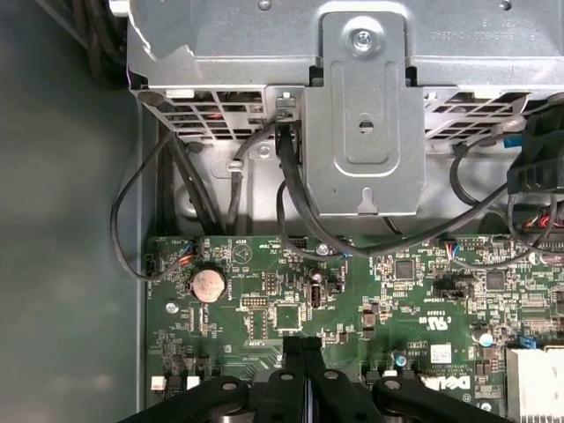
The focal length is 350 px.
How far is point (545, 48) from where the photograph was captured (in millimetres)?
142

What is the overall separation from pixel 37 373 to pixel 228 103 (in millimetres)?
131

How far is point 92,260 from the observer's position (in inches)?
6.36

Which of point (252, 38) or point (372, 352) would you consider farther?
point (372, 352)

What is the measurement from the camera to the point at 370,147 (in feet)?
0.460

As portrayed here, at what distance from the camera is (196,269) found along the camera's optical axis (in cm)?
21.9

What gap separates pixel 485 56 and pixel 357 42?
53mm

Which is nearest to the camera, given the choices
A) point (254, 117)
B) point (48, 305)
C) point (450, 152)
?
point (48, 305)

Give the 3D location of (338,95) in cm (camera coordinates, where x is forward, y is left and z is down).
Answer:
(14.1, -2.4, -4.8)

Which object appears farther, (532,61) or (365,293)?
(365,293)

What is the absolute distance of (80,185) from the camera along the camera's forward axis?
152mm

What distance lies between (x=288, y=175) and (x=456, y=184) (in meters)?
0.119

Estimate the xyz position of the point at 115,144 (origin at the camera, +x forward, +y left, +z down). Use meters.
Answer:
(0.185, 0.087, -0.038)

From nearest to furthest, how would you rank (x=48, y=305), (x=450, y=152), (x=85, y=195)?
(x=48, y=305)
(x=85, y=195)
(x=450, y=152)

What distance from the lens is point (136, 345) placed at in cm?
20.8

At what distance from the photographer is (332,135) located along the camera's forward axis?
5.52 inches

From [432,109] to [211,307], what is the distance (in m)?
0.168

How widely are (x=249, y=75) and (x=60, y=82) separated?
75mm

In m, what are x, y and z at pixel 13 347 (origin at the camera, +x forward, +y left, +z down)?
(0.112, 0.086, 0.043)

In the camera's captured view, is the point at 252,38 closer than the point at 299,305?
Yes

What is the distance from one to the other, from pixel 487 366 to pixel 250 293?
15.5 cm

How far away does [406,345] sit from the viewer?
21.8 centimetres

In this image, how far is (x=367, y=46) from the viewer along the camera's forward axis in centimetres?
14.2
